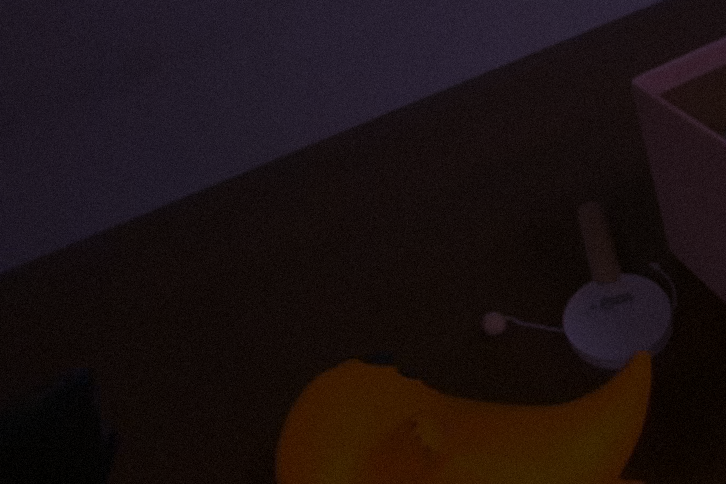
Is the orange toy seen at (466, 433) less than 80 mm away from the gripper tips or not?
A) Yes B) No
B
